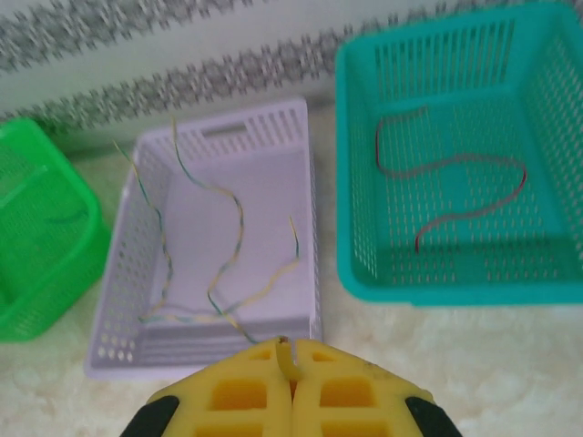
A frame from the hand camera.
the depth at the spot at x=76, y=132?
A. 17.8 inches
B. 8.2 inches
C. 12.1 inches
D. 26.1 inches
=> D.
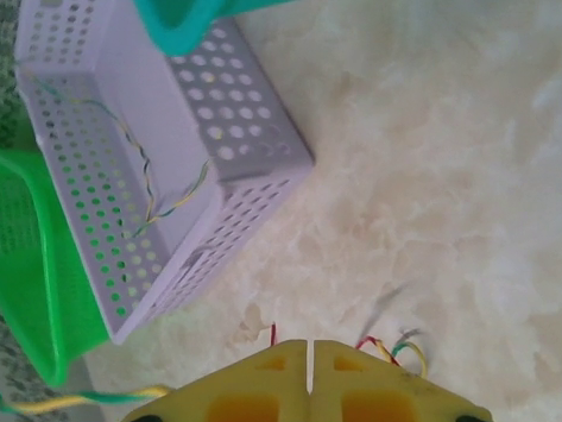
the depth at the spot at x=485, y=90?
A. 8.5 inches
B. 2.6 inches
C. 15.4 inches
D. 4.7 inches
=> A.
